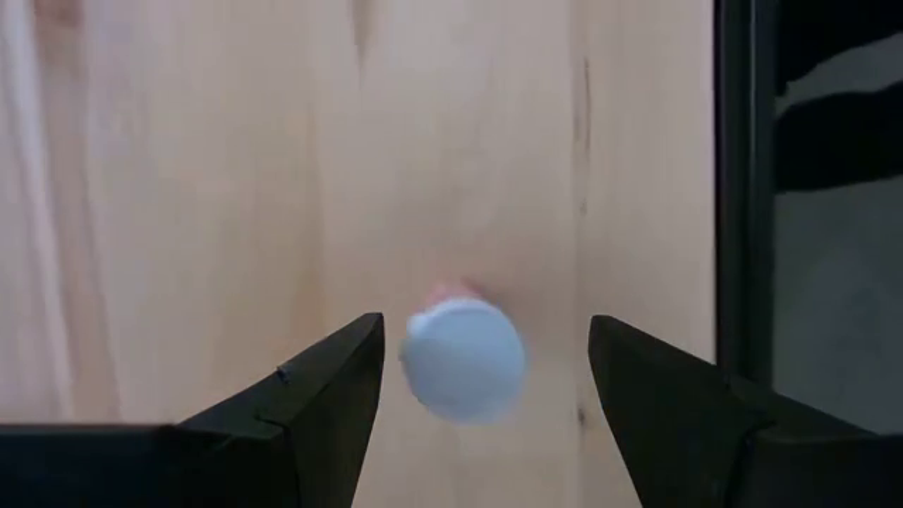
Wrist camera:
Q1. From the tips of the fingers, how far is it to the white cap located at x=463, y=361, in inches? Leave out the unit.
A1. 0.5

